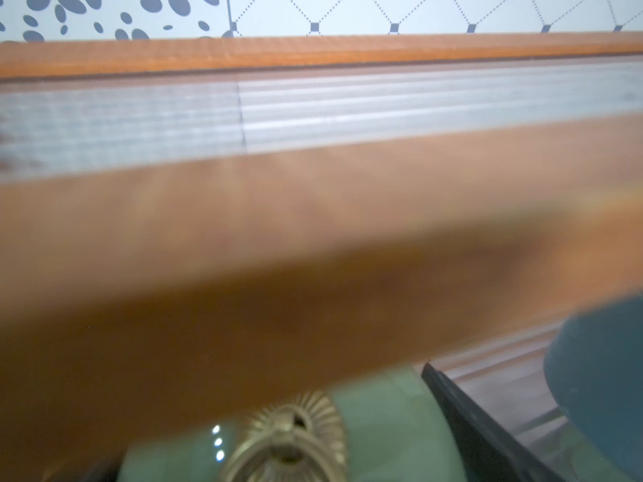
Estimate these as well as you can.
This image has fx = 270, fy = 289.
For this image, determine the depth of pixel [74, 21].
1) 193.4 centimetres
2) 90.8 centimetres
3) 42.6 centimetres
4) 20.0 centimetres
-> 4
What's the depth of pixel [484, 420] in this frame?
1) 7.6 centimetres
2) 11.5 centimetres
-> 1
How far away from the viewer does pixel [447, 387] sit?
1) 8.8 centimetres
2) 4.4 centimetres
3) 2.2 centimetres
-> 1
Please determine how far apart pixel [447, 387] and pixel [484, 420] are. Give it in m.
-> 0.013 metres.
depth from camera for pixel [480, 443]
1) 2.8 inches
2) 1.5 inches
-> 1
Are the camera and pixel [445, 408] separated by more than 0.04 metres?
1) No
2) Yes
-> 2
